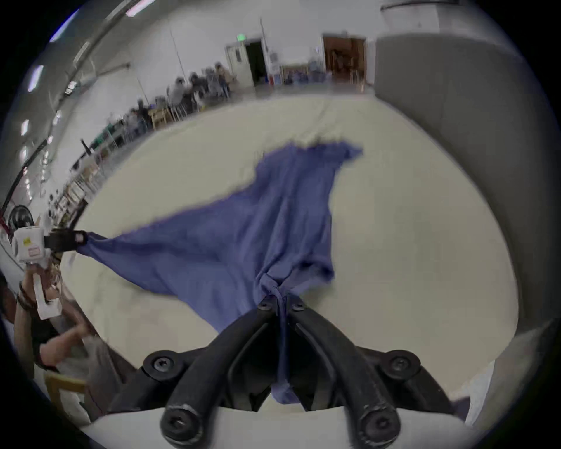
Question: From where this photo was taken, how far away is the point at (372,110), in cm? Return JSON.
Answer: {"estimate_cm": 55.8}

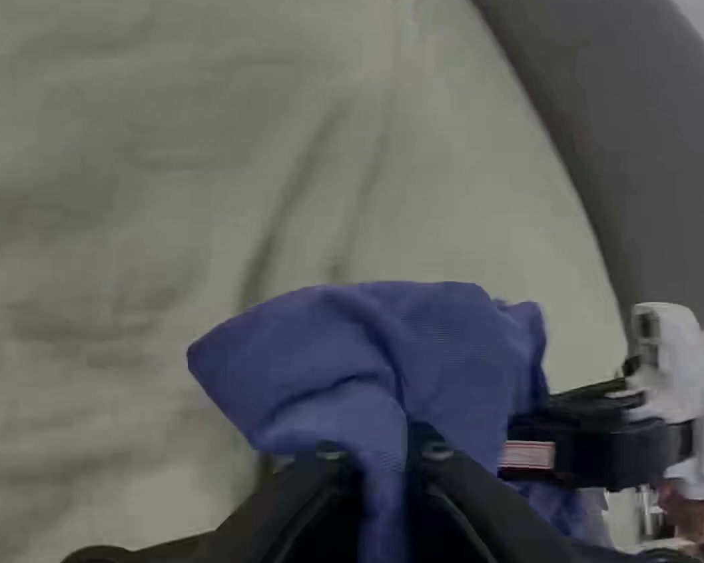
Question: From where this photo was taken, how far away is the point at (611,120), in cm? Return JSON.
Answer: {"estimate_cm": 68.7}

